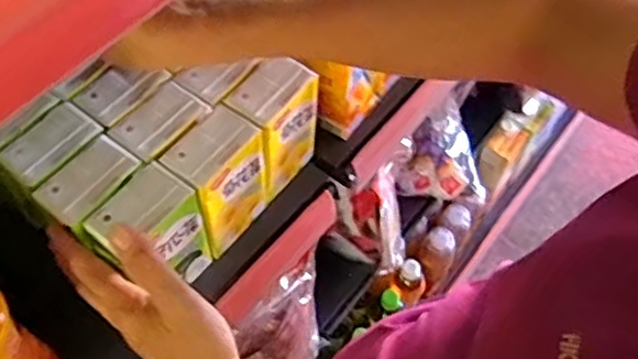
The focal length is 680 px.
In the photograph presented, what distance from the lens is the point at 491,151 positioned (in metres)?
1.418

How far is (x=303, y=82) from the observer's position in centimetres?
51.5

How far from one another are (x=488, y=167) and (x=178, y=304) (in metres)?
1.158

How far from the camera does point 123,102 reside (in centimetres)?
49.8

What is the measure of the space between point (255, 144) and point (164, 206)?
0.084 metres

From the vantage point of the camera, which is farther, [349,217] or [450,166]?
[450,166]

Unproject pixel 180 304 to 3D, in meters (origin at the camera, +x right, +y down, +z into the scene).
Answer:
(-0.081, 0.073, 0.397)

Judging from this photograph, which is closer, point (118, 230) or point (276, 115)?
point (118, 230)

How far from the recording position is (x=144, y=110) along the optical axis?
49.5 cm

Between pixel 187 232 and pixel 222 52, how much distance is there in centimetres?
12.9

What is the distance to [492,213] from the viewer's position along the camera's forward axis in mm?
1492

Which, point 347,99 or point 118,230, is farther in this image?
point 347,99

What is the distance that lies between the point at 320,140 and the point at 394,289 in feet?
2.225

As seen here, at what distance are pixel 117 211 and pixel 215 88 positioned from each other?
12.0 centimetres

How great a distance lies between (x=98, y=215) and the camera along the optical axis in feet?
1.461

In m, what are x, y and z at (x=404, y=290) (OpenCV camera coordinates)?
(0.156, 0.202, 1.242)

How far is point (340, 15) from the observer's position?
435 millimetres

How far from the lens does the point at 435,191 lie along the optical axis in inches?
40.56

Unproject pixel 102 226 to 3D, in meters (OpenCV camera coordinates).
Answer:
(-0.140, 0.030, 0.441)

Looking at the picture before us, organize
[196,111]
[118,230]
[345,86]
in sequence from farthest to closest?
1. [345,86]
2. [196,111]
3. [118,230]

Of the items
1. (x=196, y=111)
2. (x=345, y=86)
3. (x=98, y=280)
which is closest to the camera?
(x=98, y=280)

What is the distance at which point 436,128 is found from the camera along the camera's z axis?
991 mm

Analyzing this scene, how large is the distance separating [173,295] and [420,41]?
219 millimetres
